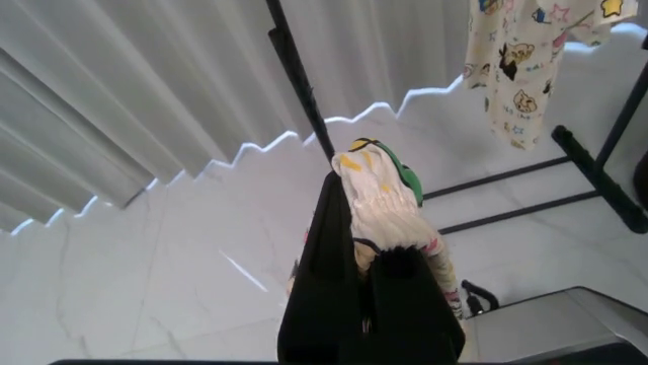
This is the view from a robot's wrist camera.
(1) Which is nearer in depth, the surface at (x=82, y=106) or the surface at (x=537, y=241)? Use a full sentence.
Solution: Of the surface at (x=82, y=106) and the surface at (x=537, y=241), nearest the camera position is the surface at (x=537, y=241).
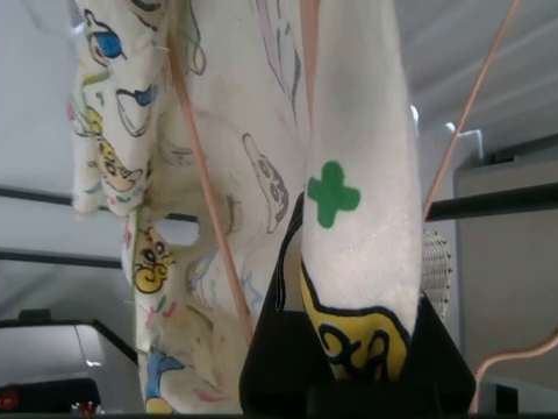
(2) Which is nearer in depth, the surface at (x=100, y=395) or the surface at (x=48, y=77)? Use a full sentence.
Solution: Of the surface at (x=100, y=395) and the surface at (x=48, y=77), nearest the camera position is the surface at (x=100, y=395).
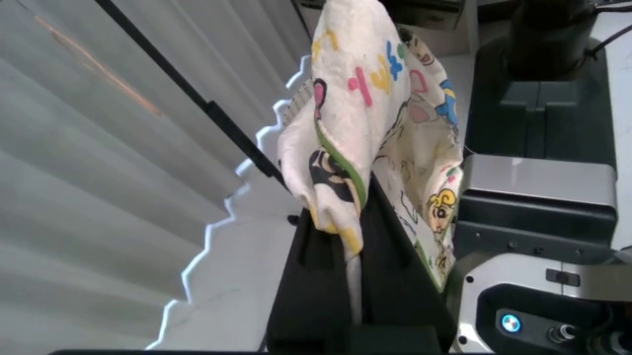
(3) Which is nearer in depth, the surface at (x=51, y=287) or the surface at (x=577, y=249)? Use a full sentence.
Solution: Of the surface at (x=51, y=287) and the surface at (x=577, y=249), nearest the camera position is the surface at (x=577, y=249).
